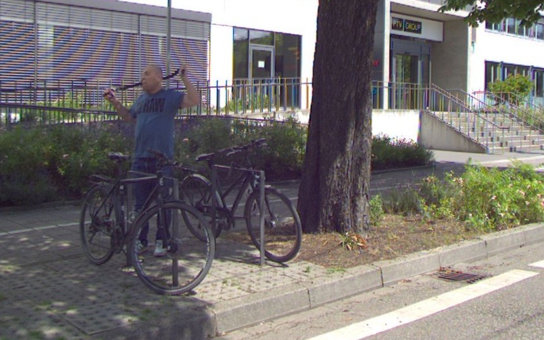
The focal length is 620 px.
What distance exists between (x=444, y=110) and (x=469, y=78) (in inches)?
147

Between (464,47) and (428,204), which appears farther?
(464,47)

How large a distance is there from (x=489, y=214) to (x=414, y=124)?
13.6m

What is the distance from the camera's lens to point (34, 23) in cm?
1620

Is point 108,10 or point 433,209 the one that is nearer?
point 433,209

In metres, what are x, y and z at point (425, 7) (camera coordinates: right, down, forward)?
(6.07, -6.25, 24.86)

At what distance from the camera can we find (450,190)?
9280mm

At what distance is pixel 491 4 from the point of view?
42.3 feet

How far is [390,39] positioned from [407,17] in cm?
297

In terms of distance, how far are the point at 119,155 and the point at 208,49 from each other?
51.5 feet

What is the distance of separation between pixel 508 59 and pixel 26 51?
27802 mm

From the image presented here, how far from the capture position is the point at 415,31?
26.6 m

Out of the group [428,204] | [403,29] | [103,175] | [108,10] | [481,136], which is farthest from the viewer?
[403,29]

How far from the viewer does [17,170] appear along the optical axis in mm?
8731

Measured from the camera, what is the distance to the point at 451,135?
21633 millimetres

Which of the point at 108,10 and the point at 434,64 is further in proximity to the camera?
the point at 434,64

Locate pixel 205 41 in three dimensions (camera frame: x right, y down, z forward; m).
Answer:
(-2.24, -4.13, 20.41)

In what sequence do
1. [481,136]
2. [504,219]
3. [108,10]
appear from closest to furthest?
1. [504,219]
2. [108,10]
3. [481,136]

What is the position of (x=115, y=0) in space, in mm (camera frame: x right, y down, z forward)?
(-4647, -4812, 17804)

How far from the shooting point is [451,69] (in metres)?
28.2

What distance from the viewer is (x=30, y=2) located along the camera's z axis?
16.1 meters

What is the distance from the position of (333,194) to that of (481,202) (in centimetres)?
297

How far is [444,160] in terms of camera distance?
1719cm
